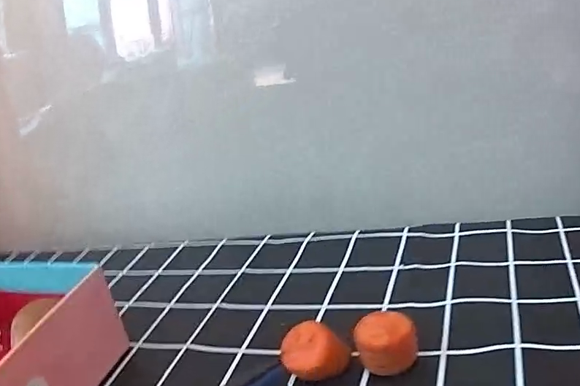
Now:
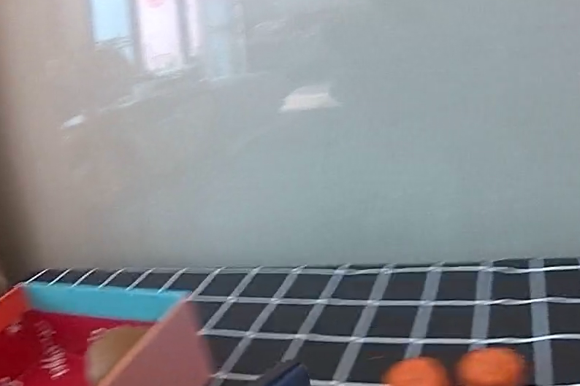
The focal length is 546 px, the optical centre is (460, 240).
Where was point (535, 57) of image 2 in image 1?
[454, 18]
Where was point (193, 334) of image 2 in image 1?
[110, 305]
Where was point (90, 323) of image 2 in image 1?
[21, 299]
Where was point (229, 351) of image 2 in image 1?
[150, 322]
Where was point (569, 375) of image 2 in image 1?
[476, 339]
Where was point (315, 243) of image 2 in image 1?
[246, 215]
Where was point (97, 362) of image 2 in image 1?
[21, 334]
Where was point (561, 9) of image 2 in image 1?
out of view
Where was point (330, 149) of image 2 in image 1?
[256, 120]
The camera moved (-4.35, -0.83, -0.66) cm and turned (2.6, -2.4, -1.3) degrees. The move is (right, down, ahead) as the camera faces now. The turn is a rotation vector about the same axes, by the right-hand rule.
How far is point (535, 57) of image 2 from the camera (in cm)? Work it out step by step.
In image 1: (454, 18)
Lens distortion: too large to triangulate
Estimated depth: about 41.3 cm
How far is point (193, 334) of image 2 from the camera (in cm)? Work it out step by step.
In image 1: (110, 305)
Lens distortion: too large to triangulate
Estimated depth: about 28.8 cm
